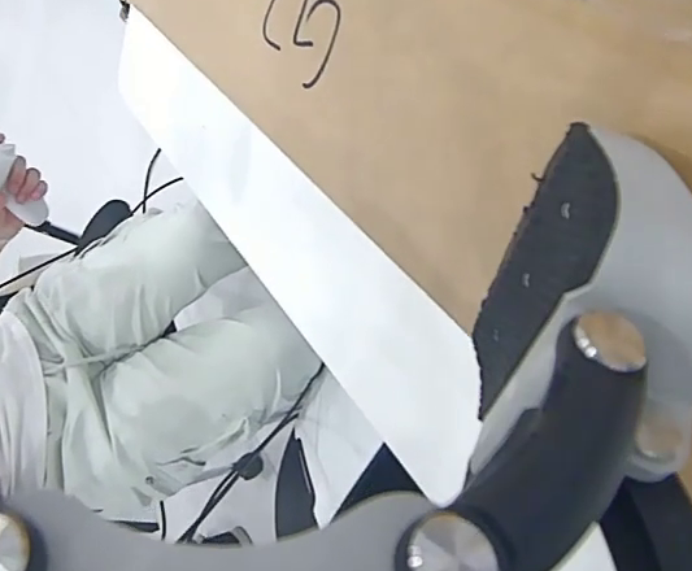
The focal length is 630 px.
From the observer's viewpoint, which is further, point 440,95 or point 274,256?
point 274,256

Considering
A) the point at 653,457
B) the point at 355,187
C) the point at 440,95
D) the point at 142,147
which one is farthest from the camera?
the point at 142,147

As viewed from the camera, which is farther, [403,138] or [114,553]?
[403,138]

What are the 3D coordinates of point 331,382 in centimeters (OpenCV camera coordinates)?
(-2.6, 12.8, 89.7)

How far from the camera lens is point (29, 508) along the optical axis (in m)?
0.063

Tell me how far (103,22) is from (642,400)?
226.4cm

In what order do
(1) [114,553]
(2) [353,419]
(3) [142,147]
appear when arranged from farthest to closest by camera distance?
(3) [142,147], (2) [353,419], (1) [114,553]

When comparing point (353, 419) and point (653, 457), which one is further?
point (353, 419)

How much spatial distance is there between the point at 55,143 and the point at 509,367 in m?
2.671

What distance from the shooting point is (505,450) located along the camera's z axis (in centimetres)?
7.6

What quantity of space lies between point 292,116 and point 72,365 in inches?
32.95

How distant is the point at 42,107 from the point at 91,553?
2.840 m

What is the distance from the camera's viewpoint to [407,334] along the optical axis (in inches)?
16.66

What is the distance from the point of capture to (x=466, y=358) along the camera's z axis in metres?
0.392

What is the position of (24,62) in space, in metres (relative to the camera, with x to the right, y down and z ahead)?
(-1.510, -1.004, 2.577)

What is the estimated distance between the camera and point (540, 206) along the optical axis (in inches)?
4.01

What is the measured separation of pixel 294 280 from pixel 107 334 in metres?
0.497

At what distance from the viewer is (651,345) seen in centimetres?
8.6

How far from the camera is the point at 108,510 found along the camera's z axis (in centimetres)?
94.3

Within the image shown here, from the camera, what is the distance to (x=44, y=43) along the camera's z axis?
2.367 m

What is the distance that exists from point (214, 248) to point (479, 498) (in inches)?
32.06

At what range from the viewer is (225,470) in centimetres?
94.9

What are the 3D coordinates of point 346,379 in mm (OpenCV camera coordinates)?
(-4, 66, 478)
